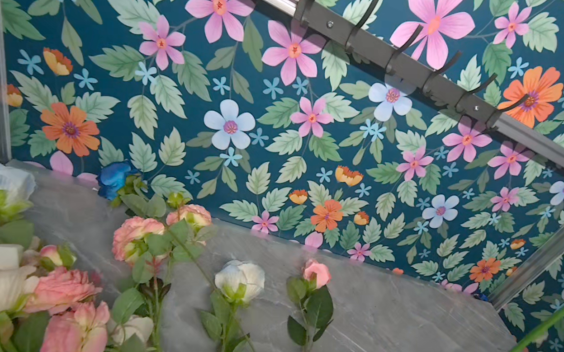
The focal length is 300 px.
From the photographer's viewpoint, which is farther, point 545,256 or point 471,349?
point 545,256

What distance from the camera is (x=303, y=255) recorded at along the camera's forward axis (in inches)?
25.16

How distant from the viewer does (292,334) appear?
1.539 feet

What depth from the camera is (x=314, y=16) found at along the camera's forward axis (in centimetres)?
45.8

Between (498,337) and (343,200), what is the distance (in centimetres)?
52.2

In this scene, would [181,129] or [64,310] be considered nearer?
[64,310]

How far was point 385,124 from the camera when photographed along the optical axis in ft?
1.86

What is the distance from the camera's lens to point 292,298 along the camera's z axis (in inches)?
20.79

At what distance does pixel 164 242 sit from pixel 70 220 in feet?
0.49

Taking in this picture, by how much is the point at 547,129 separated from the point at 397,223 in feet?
1.15

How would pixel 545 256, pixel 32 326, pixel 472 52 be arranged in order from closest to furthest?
pixel 32 326, pixel 472 52, pixel 545 256

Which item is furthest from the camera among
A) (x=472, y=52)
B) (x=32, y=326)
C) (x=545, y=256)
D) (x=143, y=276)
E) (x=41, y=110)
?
(x=545, y=256)

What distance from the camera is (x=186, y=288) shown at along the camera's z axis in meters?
0.47

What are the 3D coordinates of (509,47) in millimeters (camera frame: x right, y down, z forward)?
(392, -207, 499)

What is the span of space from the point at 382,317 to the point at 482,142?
395mm

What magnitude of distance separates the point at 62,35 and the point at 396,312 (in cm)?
74.2

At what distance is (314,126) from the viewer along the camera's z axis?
0.57 m

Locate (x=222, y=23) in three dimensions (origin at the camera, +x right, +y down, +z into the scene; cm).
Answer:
(-8.7, -21.4, 49.8)

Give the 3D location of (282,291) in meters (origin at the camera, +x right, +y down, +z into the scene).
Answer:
(0.002, 0.199, 0.540)

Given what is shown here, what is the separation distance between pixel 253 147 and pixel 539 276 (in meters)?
0.82

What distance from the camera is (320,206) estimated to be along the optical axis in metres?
0.65

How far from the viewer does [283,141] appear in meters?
0.58

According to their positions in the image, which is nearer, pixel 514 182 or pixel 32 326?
pixel 32 326
